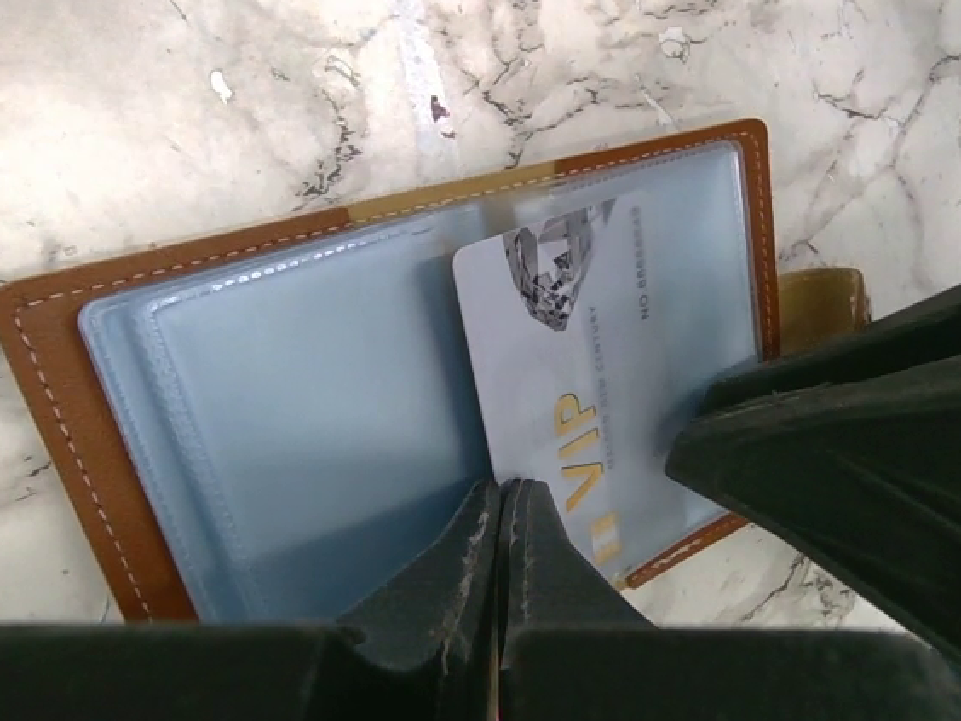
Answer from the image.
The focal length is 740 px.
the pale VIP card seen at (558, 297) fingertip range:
41 millimeters
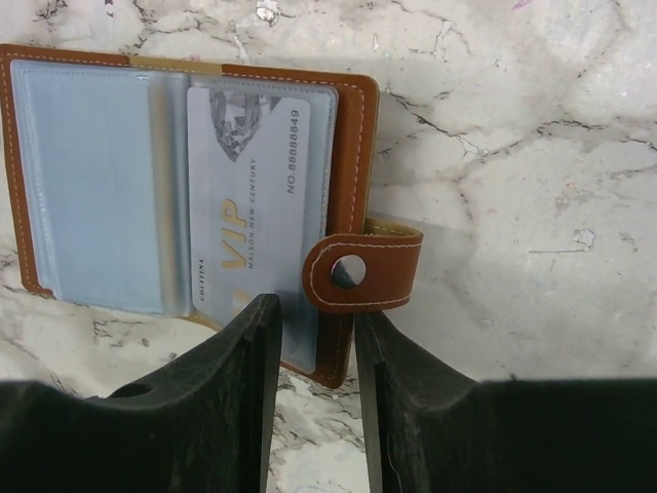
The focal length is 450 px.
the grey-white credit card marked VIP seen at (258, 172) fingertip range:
48 millimeters
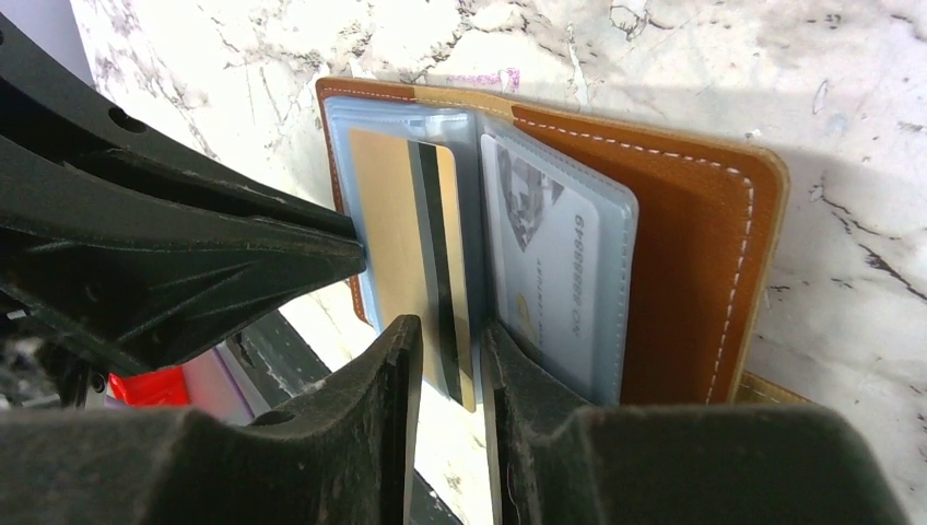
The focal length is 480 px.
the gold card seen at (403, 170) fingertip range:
50 millimeters
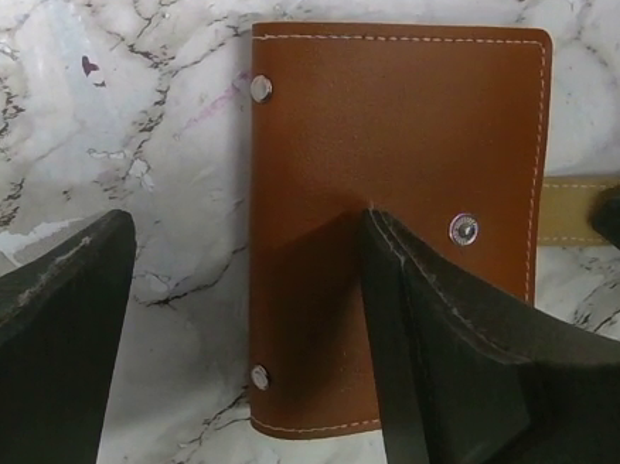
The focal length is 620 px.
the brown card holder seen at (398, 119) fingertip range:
46 millimeters
